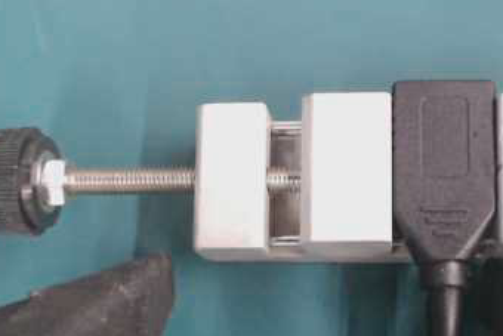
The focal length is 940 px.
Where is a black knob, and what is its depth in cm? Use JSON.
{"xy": [6, 193], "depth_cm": 15.1}
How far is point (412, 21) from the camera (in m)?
0.18
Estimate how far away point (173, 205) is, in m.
0.18
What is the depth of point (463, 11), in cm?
17.6
